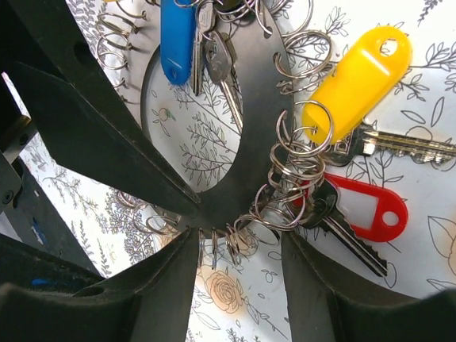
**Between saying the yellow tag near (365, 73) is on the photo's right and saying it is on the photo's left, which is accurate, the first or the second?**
the first

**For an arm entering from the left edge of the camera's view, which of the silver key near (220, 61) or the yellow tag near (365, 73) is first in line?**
the silver key

